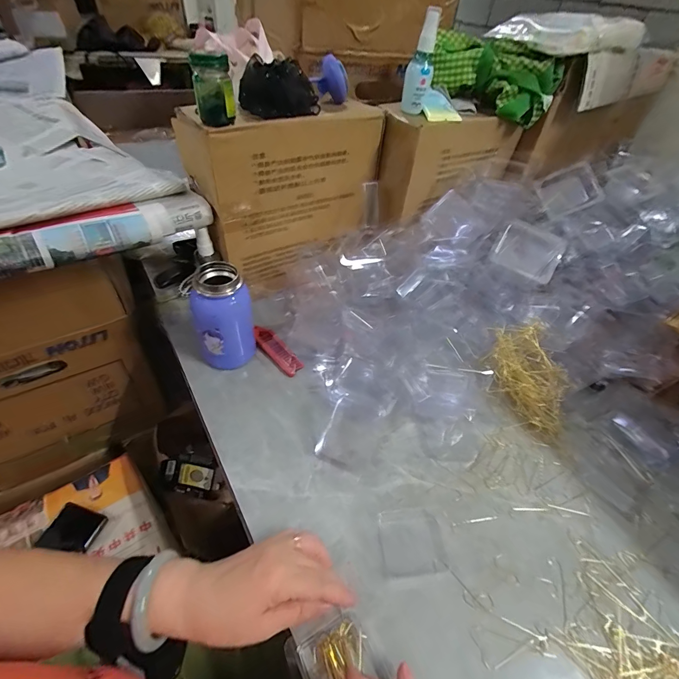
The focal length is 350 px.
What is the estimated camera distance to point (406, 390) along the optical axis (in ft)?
1.611

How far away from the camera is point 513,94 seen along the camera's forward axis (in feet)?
1.849

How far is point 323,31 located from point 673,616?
36.57 inches

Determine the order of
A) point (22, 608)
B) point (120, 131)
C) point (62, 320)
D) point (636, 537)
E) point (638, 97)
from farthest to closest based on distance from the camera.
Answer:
point (120, 131) > point (638, 97) > point (62, 320) > point (636, 537) > point (22, 608)

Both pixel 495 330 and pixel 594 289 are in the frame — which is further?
pixel 594 289

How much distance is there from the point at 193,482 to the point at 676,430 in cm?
79.8

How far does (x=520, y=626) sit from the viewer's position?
32.5cm

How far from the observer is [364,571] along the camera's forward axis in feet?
1.123

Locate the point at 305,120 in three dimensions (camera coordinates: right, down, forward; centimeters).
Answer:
(-4.6, -29.8, 47.3)

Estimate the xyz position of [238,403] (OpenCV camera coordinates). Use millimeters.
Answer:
(-137, 86, 471)

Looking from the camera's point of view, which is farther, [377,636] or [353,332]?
[353,332]

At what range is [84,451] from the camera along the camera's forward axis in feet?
2.346

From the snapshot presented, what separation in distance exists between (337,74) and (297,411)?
49.4cm

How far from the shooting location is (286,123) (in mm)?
463

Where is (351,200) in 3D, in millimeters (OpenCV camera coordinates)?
(21, -238, 596)

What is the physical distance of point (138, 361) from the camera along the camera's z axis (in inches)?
25.32

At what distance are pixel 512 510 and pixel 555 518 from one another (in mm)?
49

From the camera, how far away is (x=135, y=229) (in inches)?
17.10

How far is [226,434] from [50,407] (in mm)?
401

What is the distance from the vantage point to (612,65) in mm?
587

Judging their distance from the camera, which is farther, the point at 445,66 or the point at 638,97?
the point at 638,97

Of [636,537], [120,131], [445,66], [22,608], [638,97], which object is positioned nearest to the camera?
[22,608]

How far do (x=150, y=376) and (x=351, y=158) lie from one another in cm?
54.3
